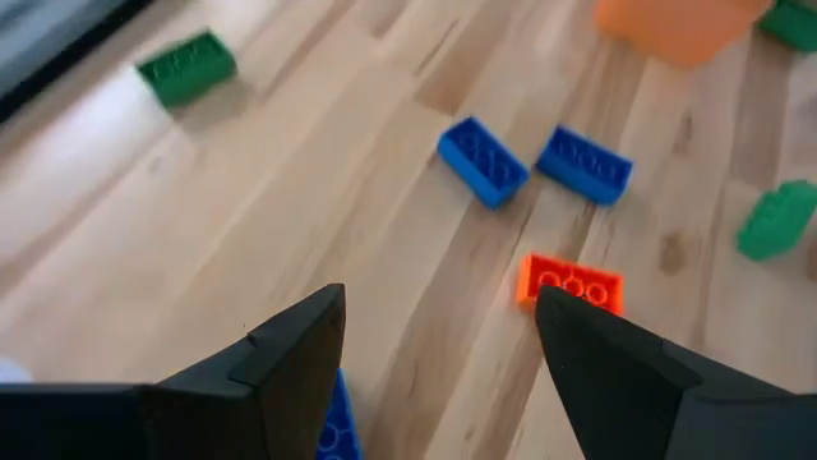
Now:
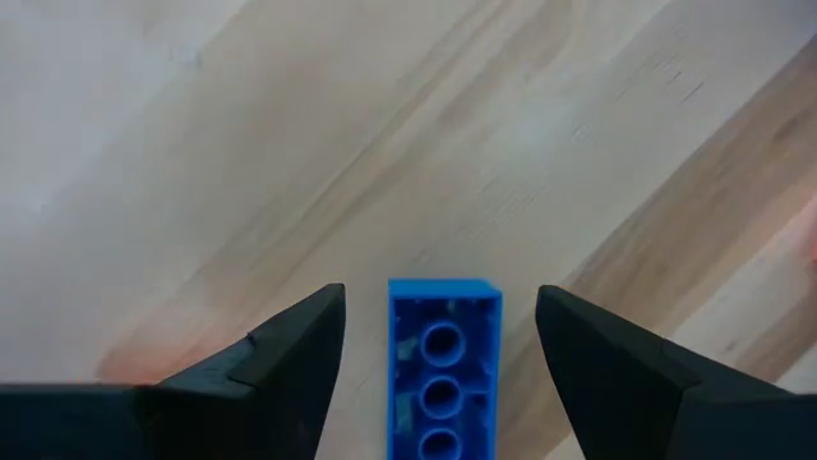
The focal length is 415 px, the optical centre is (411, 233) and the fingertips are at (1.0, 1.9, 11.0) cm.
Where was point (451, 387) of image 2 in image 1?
[333, 426]
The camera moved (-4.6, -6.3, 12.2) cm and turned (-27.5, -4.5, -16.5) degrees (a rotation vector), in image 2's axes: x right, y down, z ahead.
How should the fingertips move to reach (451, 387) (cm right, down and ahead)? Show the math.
Same point in image 1: (333, 426)
Lens distortion: small
Corrected for the turn = (333, 426) rotated by (27.5, 4.5, 16.5) degrees = (352, 194)
Disparity in y = 194 - 387 = -193 px
Pixels from centre = 194 - 233 = -39 px
Depth = (focal length × move down - pixels from centre × move ahead) / disparity = (415 × (-6.3) - (-39) × 12.2) / (-193) = (-2614.5 - (-475.8)) / (-193) = -2138.7 / (-193) = 11.1 cm
Right of the camera = (x - centre x) × depth / focal length = (451 - 411) × 11.1 / 415 = 1.1 cm
Down from the camera = (y - centre y) × depth / focal length = (387 - 233) × 11.1 / 415 = 4.1 cm
From the fingertips = (right, down, depth) - fingertips = (1.1, 4.1, 11.1) - (1.0, 1.9, 11.0) = (0.1, 2.2, 0.1) cm
If I closed now, would that point be between the fingertips? no
